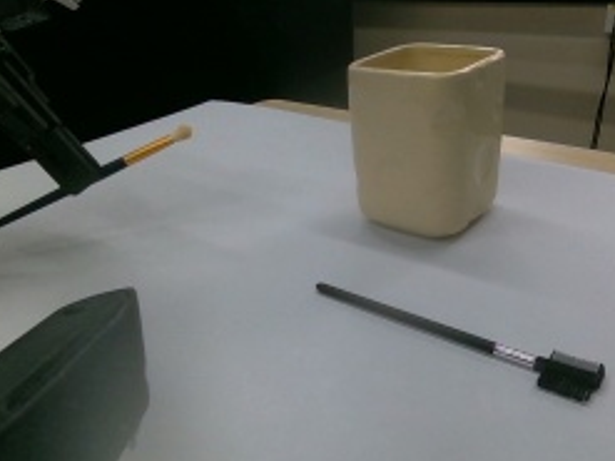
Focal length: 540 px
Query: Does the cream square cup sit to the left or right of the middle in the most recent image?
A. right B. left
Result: A
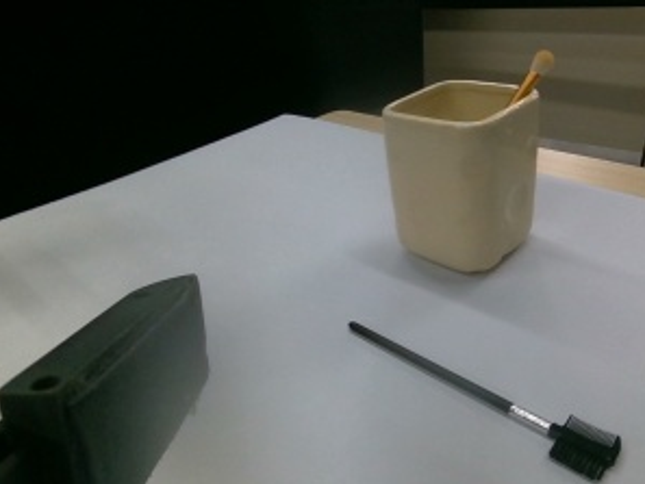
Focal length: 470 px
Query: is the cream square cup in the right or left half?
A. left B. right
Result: B
